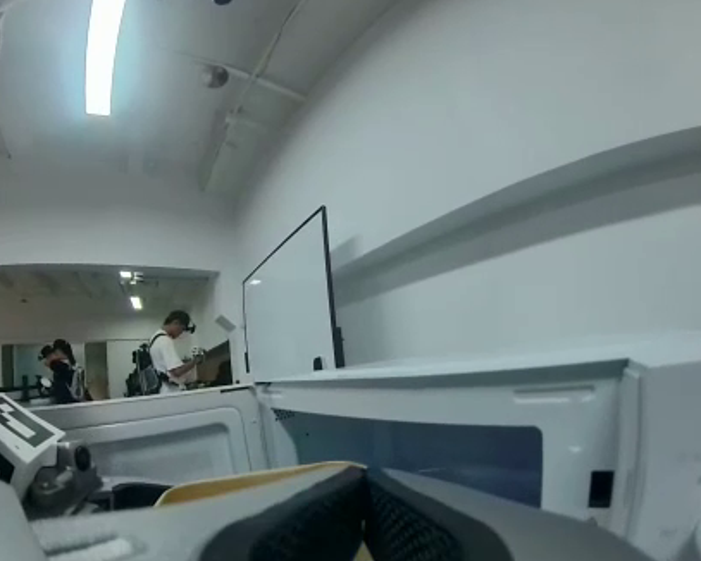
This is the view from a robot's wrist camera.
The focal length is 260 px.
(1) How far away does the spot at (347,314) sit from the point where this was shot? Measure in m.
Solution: 1.479m
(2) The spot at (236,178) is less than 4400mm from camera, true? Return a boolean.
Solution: true
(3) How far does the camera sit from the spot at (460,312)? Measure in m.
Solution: 0.953m
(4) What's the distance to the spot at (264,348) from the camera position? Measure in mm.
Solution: 1632mm
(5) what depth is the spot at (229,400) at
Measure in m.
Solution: 0.263m
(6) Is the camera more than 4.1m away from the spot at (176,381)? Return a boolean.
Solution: false
